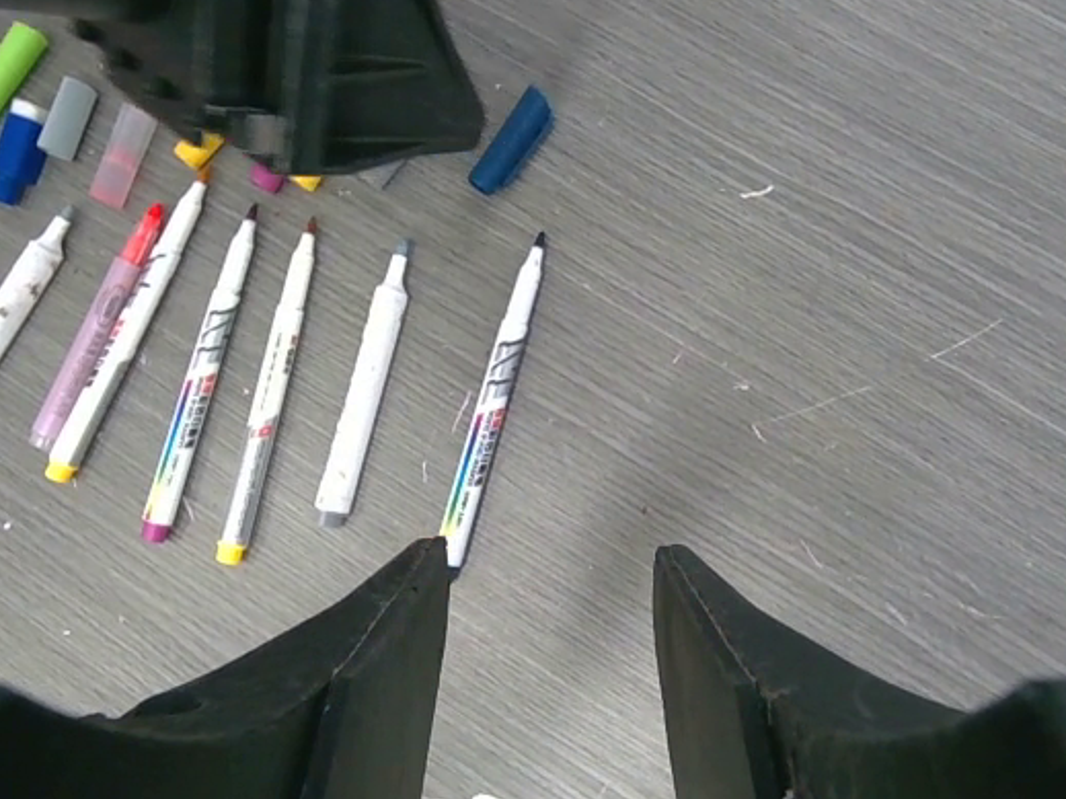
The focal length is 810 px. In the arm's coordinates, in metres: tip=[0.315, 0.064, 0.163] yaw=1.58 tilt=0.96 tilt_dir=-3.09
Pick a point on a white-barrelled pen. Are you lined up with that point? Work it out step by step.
White-barrelled pen: at (335, 496)
Where the gripper would land if lowered straight down: (578, 545)
Error right in the picture ≈ -0.090 m
Error up in the picture ≈ 0.018 m
Picture right, in the arm's axes = (cos(yaw), sin(yaw)) = (cos(1.58), sin(1.58)) = (-0.009, 1.000)
Picture up, in the arm's axes = (-sin(yaw), cos(yaw)) = (-1.000, -0.009)
Move = error right · picture right + error up · picture up = -0.090 · (-0.009, 1.000) + 0.018 · (-1.000, -0.009) = (-0.017, -0.090) m
New position = tip + move = (0.315, 0.064) + (-0.017, -0.090) = (0.298, -0.026) m
Length of the move = √((-0.017)² + (-0.090)²) = 0.092 m
Lined up (within 0.02 m)? 0.092 ≥ 0.02, so no
